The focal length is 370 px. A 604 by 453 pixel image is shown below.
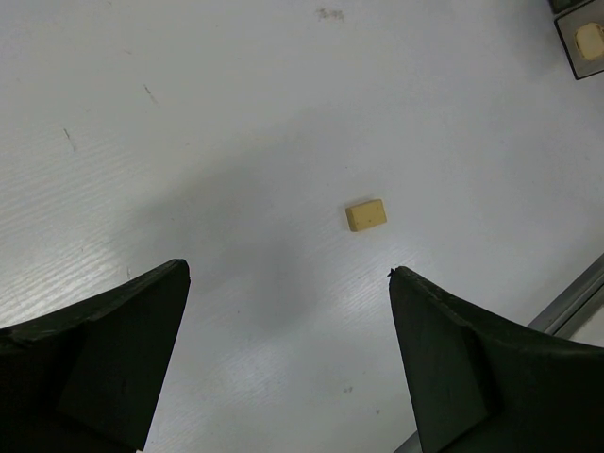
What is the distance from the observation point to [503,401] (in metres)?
0.066

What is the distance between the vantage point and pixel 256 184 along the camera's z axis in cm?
30.2

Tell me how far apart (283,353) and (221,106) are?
0.681 ft

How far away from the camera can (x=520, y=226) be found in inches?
16.22

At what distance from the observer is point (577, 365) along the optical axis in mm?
49

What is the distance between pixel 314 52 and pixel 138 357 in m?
0.294

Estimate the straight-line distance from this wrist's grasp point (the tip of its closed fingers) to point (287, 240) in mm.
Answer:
162

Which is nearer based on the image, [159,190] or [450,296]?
[450,296]

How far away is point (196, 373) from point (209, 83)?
0.739 ft

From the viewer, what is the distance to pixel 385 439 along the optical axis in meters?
0.347

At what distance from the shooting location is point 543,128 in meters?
0.426

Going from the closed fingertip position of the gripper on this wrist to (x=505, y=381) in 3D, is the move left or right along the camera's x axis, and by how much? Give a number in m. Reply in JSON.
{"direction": "right", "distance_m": 0.042}

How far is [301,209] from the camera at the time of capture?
316mm

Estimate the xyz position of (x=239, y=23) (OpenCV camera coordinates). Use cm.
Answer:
(-5.1, -16.7, 29.8)

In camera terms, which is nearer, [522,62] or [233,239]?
[233,239]

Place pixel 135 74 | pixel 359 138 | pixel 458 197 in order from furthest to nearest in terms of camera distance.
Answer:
pixel 458 197 → pixel 359 138 → pixel 135 74

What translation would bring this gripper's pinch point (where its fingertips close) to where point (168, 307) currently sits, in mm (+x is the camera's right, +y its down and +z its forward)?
(-41, 10, -20)

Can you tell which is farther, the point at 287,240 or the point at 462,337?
the point at 287,240

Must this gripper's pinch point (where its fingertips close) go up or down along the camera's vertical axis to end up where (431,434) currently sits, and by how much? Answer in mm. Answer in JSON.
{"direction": "down", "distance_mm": 40}

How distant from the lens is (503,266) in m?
0.402

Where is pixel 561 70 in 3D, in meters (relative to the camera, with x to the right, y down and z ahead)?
(0.310, -0.191, 0.438)

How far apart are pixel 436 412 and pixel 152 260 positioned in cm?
23.0

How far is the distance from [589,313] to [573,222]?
0.116m

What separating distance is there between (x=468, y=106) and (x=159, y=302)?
37.6cm

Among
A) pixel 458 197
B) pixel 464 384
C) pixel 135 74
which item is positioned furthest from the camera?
pixel 458 197

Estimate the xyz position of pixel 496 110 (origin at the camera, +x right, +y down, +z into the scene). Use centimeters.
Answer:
(21.2, -13.0, 40.0)

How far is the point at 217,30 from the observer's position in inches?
11.48
